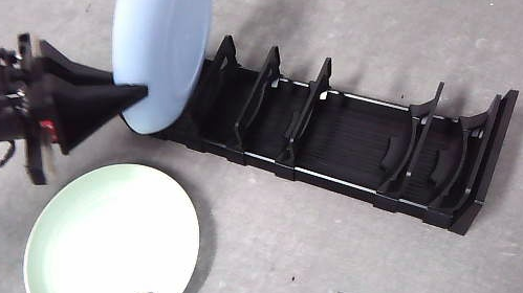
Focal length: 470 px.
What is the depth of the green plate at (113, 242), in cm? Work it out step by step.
True span ≈ 19.6 cm
Opposite edges: (23, 268), (199, 226)
Span in the image = √((199 - 23)² + (268 - 226)²) = 181 px
Distance = focal length · true span / span in the image = 470 · 19.6 / 181 = 50.9 cm
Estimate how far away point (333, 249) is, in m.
0.486
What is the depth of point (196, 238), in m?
0.502
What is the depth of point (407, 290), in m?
0.458
